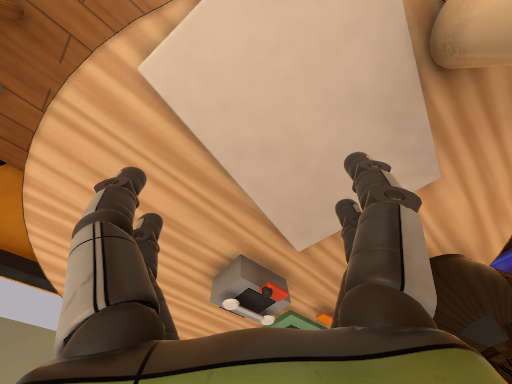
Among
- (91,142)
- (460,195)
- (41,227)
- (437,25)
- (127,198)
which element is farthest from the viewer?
(460,195)

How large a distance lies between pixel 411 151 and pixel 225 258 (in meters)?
0.356

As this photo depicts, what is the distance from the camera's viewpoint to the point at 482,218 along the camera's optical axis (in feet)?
1.199

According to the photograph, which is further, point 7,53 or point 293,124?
point 7,53

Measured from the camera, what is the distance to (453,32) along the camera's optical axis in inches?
7.50

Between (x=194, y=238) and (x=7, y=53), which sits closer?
(x=194, y=238)

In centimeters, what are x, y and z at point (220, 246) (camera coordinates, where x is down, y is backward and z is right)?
(10.4, -35.9, -6.7)

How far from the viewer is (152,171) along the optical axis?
277 mm

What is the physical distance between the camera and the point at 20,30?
0.757 metres

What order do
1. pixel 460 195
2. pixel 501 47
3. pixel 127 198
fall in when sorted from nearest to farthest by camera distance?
pixel 127 198, pixel 501 47, pixel 460 195

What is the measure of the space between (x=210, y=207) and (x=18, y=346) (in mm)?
1330

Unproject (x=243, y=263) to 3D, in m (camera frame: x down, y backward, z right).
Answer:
(0.134, -0.355, -0.023)

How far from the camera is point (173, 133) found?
9.96 inches

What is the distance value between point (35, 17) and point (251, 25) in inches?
45.03

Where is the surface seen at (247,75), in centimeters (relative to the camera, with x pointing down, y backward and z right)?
(-13.0, -21.1, -0.9)

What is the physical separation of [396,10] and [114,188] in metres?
0.296

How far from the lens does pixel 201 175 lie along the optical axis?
0.285 meters

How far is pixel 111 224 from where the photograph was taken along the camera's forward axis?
68 millimetres

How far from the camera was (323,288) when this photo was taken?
0.445m

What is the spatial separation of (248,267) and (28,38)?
1.262 metres

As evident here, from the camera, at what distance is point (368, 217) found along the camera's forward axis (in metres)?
0.068

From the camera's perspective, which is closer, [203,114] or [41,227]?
[203,114]

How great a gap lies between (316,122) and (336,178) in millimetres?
91
